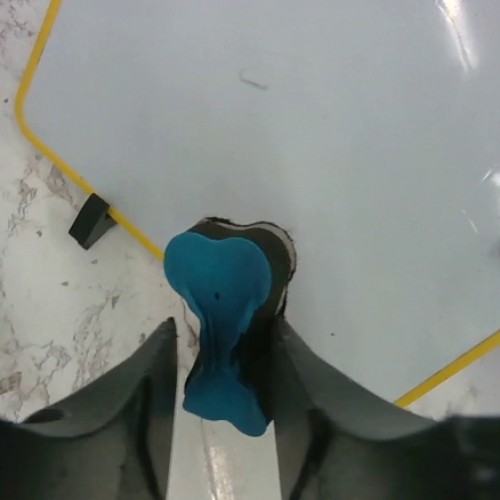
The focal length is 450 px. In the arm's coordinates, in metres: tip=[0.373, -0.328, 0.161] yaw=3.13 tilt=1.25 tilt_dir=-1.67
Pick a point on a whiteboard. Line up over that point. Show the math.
Whiteboard: pixel (408, 131)
Going straight down, the gripper lands at: (225, 331)
Offset right in the picture ≈ 0.098 m
Offset up in the picture ≈ 0.109 m
Picture right, in the arm's axes = (cos(yaw), sin(yaw)) = (cos(3.13), sin(3.13)) = (-1.000, 0.012)
Picture up, in the arm's axes = (-sin(yaw), cos(yaw)) = (-0.012, -1.000)
Move = offset right × picture right + offset up × picture up = 0.098 × (-1.000, 0.012) + 0.109 × (-0.012, -1.000) = (-0.099, -0.108) m
Goal = tip + move = (0.373, -0.328) + (-0.099, -0.108) = (0.274, -0.436) m
Length of the move = √((-0.099)² + (-0.108)²) = 0.147 m
Lined up before moving (within 0.02 m)? 0.147 ≥ 0.02, so no
